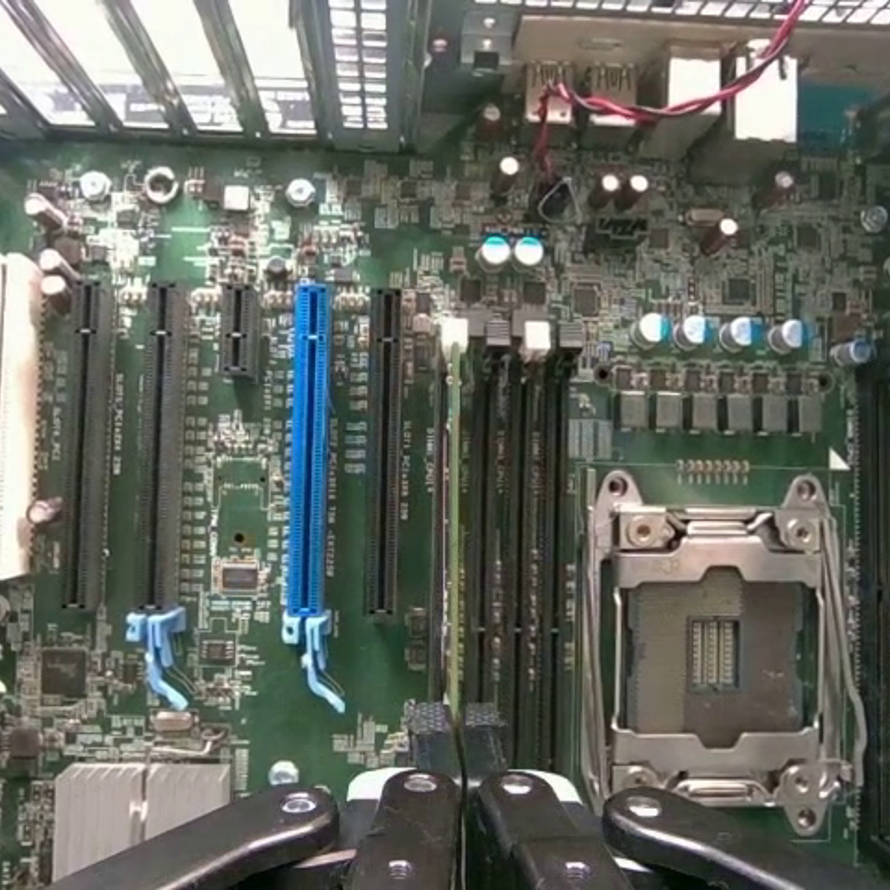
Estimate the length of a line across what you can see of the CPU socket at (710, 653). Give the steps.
Real size ≈ 6.8 cm
Opposite edges: (612, 653), (846, 653)
Size in pixels = 846 - 612 = 234 px
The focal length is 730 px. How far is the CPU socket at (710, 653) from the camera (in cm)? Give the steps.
Depth = focal length · real size / size in pixels = 730 · 6.8 / 234 = 21.2 cm
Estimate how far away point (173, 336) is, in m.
0.20
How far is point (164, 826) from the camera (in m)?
0.19
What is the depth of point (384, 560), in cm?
20.3
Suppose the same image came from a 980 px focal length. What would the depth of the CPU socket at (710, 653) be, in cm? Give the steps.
Depth = focal length · real size / size in pixels = 980 · 6.8 / 234 = 28.5 cm
